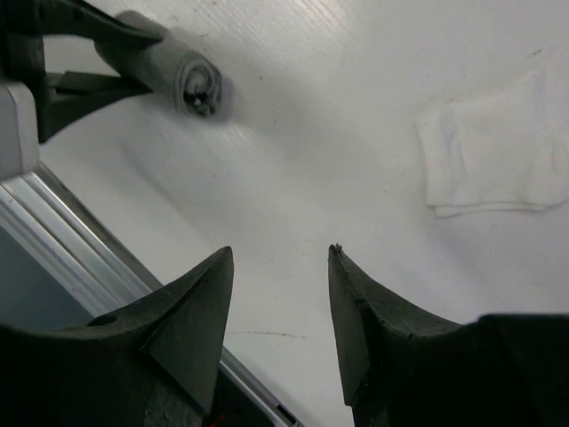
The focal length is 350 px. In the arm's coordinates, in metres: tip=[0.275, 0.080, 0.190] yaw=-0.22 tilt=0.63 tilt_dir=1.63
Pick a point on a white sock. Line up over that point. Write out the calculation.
White sock: pixel (494, 149)
Going straight down, the gripper lands at: (327, 180)
Gap right in the image ≈ 0.135 m
Gap up in the image ≈ 0.031 m
Image right, in the arm's axes = (cos(yaw), sin(yaw)) = (cos(-0.22), sin(-0.22)) = (0.976, -0.218)
Image up, in the arm's axes = (-sin(yaw), cos(yaw)) = (0.218, 0.976)
Move = gap right · image right + gap up · image up = 0.135 · (0.976, -0.218) + 0.031 · (0.218, 0.976) = (0.139, 0.001) m
Target = tip + move = (0.275, 0.080) + (0.139, 0.001) = (0.414, 0.081) m
Distance to move = √(0.139² + 0.001²) = 0.139 m
Lined up before moving (within 0.02 m)? 0.139 ≥ 0.02, so no
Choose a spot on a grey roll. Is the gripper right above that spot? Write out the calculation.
Grey roll: pixel (176, 71)
Going straight down, the gripper lands at: (327, 180)
Gap right in the image ≈ -0.105 m
Gap up in the image ≈ 0.089 m
Image right, in the arm's axes = (cos(yaw), sin(yaw)) = (cos(-0.22), sin(-0.22)) = (0.976, -0.218)
Image up, in the arm's axes = (-sin(yaw), cos(yaw)) = (0.218, 0.976)
Move = gap right · image right + gap up · image up = -0.105 · (0.976, -0.218) + 0.089 · (0.218, 0.976) = (-0.083, 0.110) m
Target = tip + move = (0.275, 0.080) + (-0.083, 0.110) = (0.192, 0.190) m
Distance to move = √((-0.083)² + 0.110²) = 0.138 m
Lined up (within 0.02 m)? 0.138 ≥ 0.02, so no
